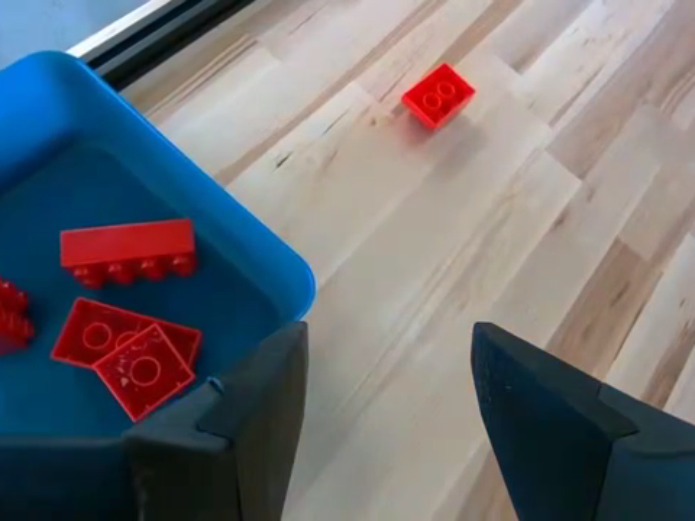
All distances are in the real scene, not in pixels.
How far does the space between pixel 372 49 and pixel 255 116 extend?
10.9 centimetres

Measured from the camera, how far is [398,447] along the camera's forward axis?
0.882 feet

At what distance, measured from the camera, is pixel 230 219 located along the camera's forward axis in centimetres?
24.5

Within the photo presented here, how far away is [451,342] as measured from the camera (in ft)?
0.97

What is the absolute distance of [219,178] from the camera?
30.0 centimetres

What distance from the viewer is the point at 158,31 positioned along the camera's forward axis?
308 mm

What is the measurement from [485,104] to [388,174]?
105mm

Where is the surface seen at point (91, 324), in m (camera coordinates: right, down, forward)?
(-0.127, 0.032, 0.234)

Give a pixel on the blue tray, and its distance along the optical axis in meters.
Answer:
[252,261], 0.272 meters

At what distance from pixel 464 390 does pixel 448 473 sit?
49mm

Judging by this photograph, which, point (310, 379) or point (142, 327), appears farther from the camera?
point (310, 379)

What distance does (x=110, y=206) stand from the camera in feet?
0.92

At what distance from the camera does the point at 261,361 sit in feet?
0.27

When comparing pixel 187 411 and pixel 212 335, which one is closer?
pixel 187 411

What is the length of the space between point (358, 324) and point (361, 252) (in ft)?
0.15

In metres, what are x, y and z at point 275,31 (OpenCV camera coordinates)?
(-0.052, -0.168, 0.345)

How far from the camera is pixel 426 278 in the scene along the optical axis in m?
0.30

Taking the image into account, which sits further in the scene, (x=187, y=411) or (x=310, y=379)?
(x=310, y=379)
